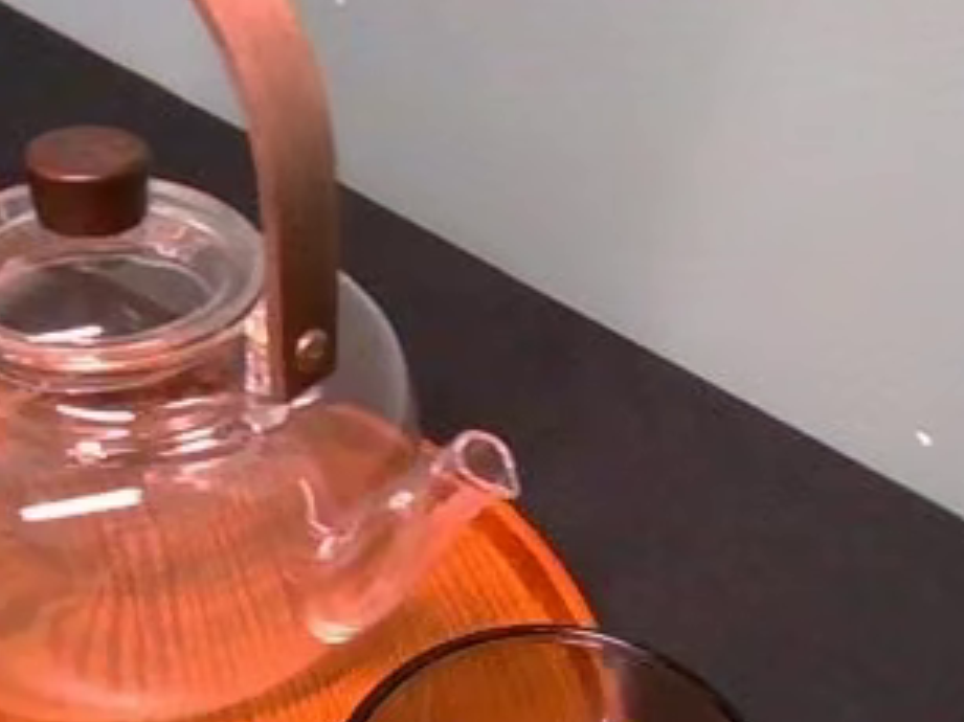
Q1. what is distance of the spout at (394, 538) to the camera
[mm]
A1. 273 mm

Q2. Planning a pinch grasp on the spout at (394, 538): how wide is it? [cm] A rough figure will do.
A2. 2 cm

